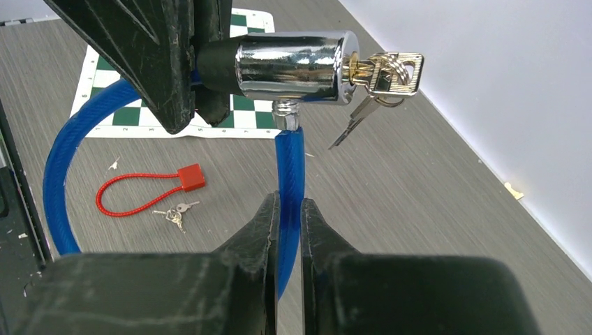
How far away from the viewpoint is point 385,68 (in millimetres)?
99

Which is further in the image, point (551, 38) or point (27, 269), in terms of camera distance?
point (551, 38)

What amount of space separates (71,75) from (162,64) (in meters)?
0.489

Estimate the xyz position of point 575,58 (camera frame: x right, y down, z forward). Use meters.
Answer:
(0.422, -0.167, 0.455)

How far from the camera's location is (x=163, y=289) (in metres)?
0.032

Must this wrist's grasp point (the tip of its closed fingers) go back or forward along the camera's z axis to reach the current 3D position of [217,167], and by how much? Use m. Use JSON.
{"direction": "forward", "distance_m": 0.316}

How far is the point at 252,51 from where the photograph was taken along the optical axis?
105 millimetres

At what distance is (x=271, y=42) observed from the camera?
0.104m

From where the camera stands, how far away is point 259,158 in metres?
0.490

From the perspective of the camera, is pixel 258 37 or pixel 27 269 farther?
pixel 27 269

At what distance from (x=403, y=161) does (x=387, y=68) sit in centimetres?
49.1

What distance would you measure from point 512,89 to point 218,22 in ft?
1.953

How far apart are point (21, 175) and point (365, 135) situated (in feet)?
1.723

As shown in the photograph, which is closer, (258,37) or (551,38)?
(258,37)

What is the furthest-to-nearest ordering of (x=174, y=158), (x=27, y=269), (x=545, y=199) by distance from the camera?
(x=545, y=199)
(x=174, y=158)
(x=27, y=269)

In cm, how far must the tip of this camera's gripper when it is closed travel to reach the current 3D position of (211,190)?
32.1

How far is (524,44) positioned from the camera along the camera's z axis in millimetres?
498

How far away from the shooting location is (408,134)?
595mm

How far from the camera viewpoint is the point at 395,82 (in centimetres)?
9.8

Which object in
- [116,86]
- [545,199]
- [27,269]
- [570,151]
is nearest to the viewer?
[116,86]

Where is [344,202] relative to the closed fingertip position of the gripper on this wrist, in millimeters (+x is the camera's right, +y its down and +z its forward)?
(79, 39, 340)

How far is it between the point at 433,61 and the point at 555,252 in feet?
1.416

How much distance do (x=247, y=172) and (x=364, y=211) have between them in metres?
0.197

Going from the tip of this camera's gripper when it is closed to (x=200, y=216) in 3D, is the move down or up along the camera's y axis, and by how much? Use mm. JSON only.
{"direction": "down", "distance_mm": 51}

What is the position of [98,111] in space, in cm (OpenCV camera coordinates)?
(-10.7, -3.1, 16.0)

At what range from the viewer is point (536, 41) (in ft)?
1.589

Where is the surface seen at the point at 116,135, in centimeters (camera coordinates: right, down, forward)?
(-27.3, -5.0, 45.0)
